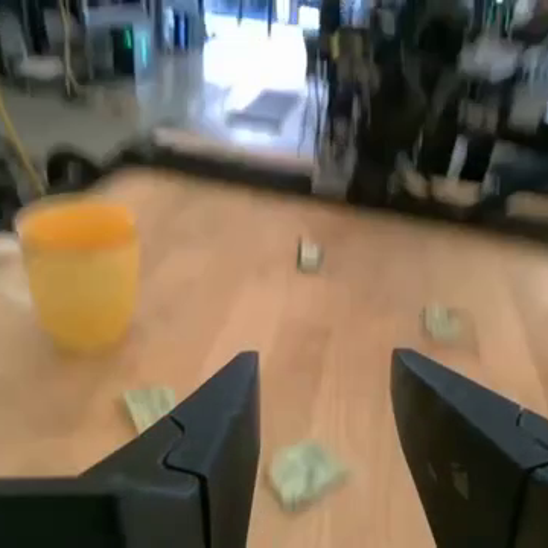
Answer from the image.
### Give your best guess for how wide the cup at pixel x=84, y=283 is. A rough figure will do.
11 cm

